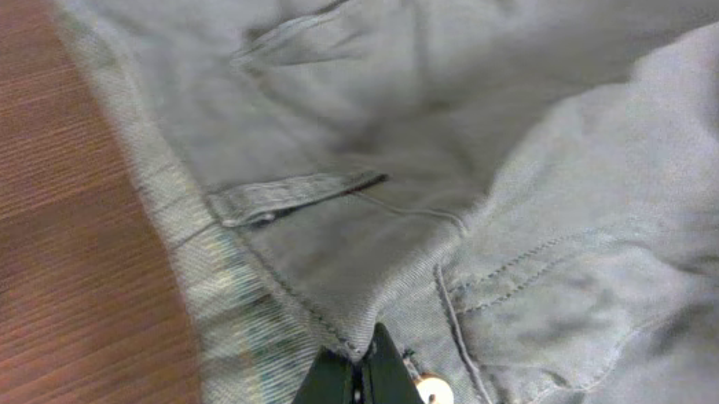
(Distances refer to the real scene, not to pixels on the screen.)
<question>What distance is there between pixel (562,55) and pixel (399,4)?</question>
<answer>My estimate is 4.1 inches.</answer>
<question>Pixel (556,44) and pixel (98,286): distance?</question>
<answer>I'd say 11.0 inches.</answer>
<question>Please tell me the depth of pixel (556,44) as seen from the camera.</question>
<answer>It's roughly 10.6 inches from the lens.</answer>
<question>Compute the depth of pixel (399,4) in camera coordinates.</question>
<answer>The camera is 10.3 inches from pixel (399,4).</answer>
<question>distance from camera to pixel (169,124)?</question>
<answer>8.6 inches.</answer>
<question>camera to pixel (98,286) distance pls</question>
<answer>7.5 inches, roughly.</answer>
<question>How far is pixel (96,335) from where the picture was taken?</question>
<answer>Roughly 7.4 inches.</answer>
